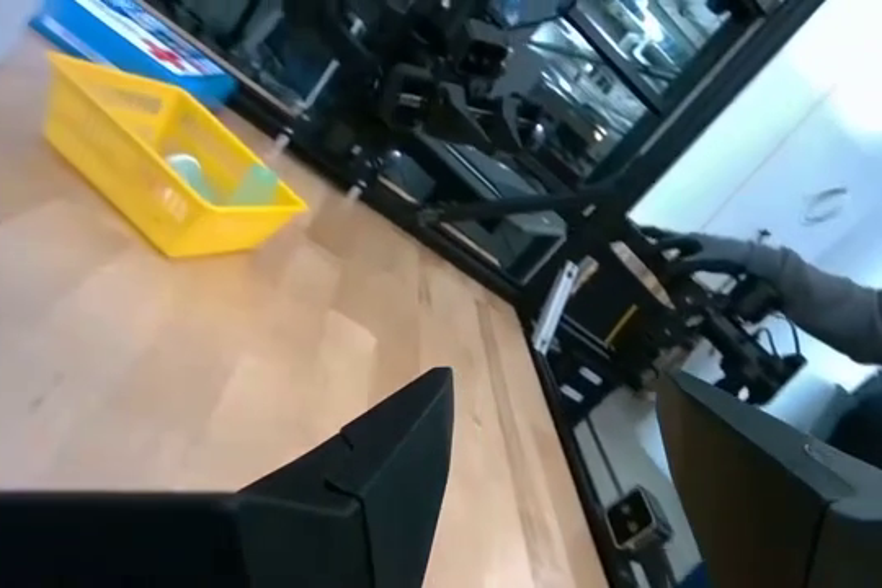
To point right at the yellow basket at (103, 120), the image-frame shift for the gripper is up.
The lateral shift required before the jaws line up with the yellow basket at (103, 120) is twenty-five centimetres left.
